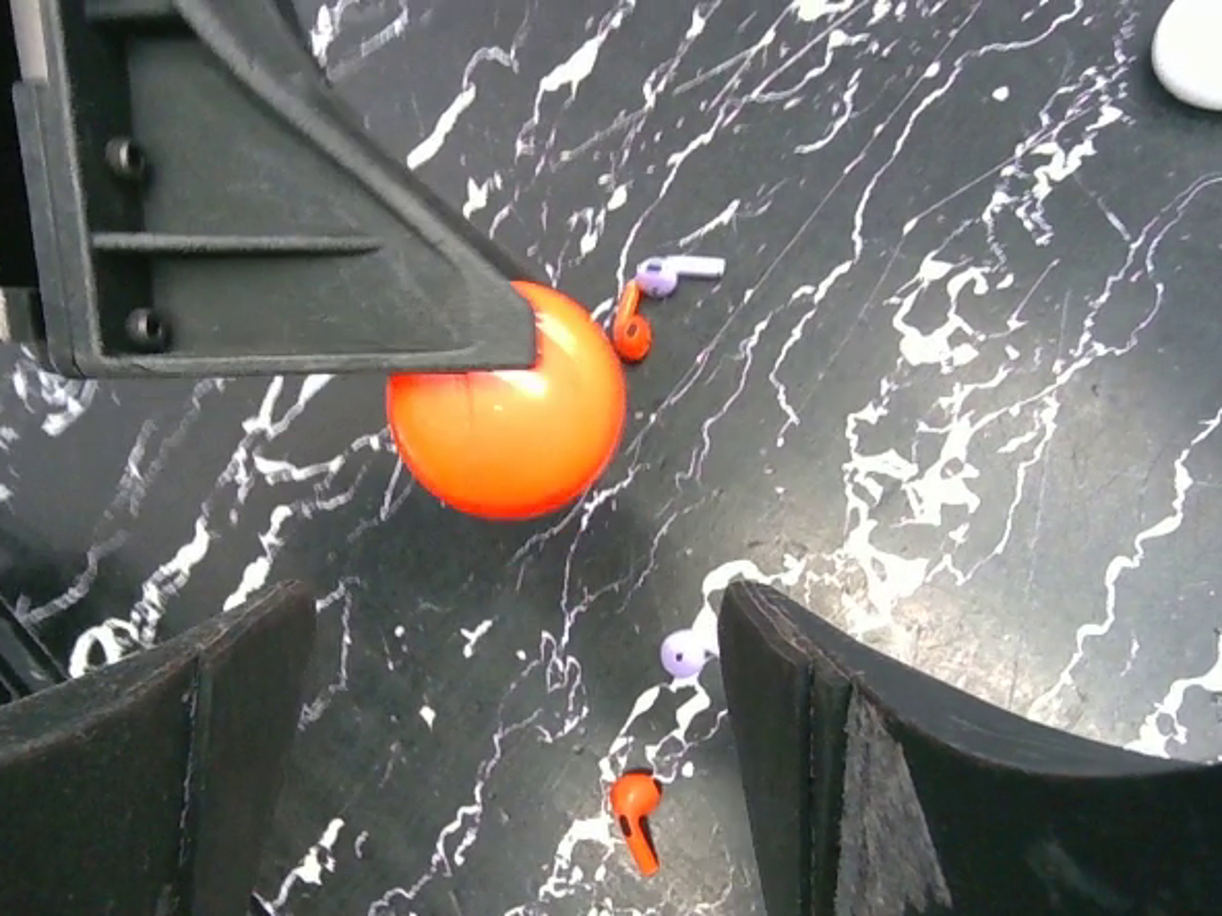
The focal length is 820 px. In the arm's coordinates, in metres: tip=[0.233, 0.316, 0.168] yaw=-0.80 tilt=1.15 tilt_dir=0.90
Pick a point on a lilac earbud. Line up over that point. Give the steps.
Lilac earbud: pixel (681, 650)
Where the gripper would land: (649, 651)
Gap right in the picture ≈ 0.012 m
Gap up in the picture ≈ -0.001 m
Picture right, in the arm's axes = (cos(yaw), sin(yaw)) = (cos(-0.80), sin(-0.80)) = (0.697, -0.717)
Picture up, in the arm's axes = (-sin(yaw), cos(yaw)) = (0.717, 0.697)
Move = gap right · picture right + gap up · picture up = 0.012 · (0.697, -0.717) + (-0.001) · (0.717, 0.697) = (0.008, -0.009) m
New position = tip + move = (0.233, 0.316) + (0.008, -0.009) = (0.241, 0.307) m
Distance to move = √(0.008² + (-0.009)²) = 0.012 m
Already lined up (within 0.02 m)? 0.012 < 0.02, so yes
